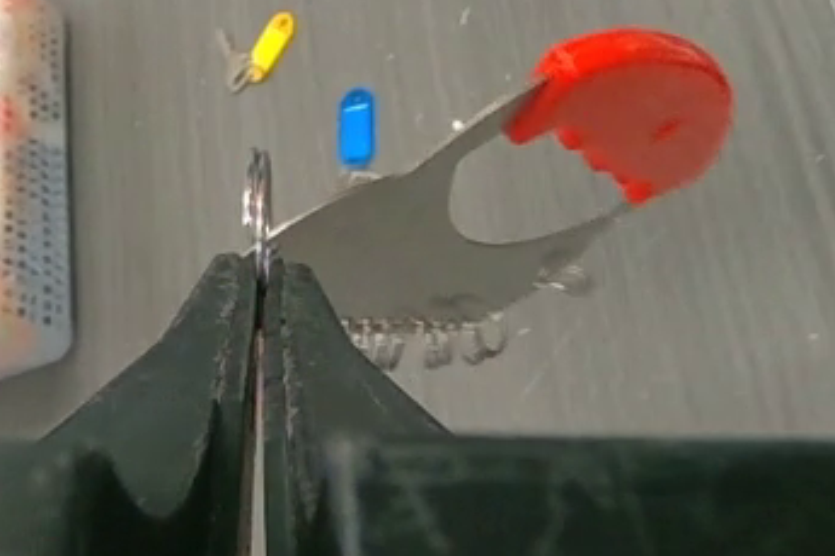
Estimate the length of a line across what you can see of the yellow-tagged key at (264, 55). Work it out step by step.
True size ≈ 4.9 cm
Edge pixels: (249, 80), (289, 14)
Size in the image = sqrt((289 - 249)^2 + (80 - 14)^2) = 77 px
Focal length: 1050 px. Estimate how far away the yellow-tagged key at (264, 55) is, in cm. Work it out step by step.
Depth = focal length * true size / size in the image = 1050 * 4.9 / 77 = 66.8 cm
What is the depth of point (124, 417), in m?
0.089
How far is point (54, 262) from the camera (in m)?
0.717
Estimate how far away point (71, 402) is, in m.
0.706
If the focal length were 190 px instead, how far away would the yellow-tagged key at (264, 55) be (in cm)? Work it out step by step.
Depth = focal length * true size / size in the image = 190 * 4.9 / 77 = 12.1 cm
